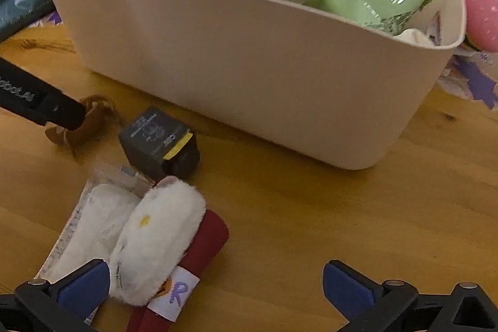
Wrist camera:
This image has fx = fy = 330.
* **deeper object, the white plush at <156, 235> vs the green snack packet at <379, 0>:** the green snack packet
* **max dimension of the white plush at <156, 235>:** 67mm
